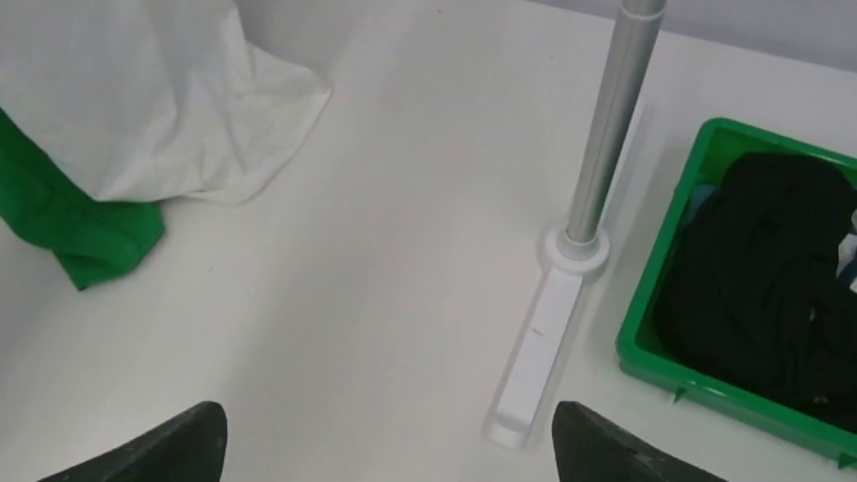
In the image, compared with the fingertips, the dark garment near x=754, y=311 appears higher.
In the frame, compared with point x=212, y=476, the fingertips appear higher.
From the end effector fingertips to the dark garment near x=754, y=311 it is 367 millimeters.
